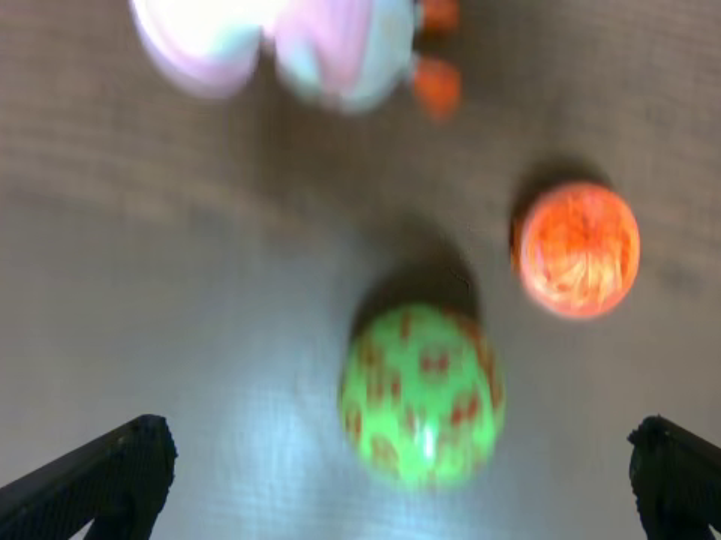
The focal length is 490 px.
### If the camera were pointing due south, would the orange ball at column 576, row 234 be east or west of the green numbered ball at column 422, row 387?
west

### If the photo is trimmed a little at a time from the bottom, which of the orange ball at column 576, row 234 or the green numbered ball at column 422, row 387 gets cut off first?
the green numbered ball

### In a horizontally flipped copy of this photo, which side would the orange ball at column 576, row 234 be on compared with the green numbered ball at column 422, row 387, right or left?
left

